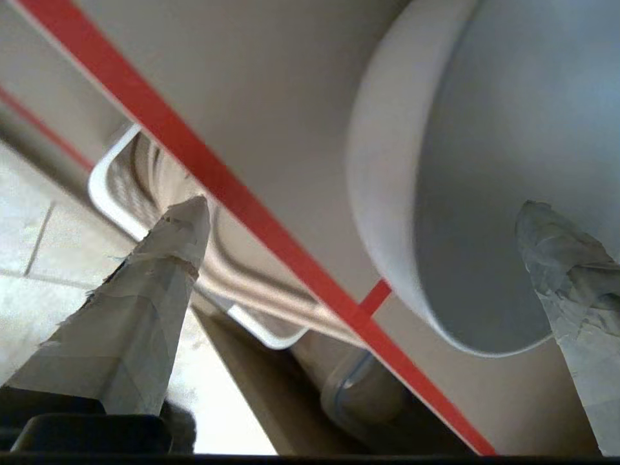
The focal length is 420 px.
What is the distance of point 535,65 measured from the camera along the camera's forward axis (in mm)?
135

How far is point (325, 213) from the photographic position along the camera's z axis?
5.84 inches

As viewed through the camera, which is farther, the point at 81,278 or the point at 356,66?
the point at 81,278

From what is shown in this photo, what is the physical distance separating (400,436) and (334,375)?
0.161 metres

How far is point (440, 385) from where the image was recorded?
0.222 meters

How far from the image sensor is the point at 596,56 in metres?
0.128

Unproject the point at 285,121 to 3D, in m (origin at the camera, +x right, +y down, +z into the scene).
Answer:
(-0.007, -0.034, 0.130)

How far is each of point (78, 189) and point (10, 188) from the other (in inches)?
5.04

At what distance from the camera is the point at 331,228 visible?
0.499ft

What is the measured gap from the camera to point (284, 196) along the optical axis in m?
0.139

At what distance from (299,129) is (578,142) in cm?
9.8

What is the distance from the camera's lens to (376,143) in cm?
9.6

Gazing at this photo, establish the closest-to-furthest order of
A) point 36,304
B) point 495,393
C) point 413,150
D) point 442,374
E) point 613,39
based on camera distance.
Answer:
1. point 413,150
2. point 613,39
3. point 442,374
4. point 495,393
5. point 36,304

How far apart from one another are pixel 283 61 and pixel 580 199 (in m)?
0.114

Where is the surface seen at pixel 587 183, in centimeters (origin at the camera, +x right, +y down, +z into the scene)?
(9.9, -1.8, 14.3)

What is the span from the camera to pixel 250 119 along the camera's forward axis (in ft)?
0.409

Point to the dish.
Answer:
(537, 162)

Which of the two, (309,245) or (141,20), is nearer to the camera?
(141,20)
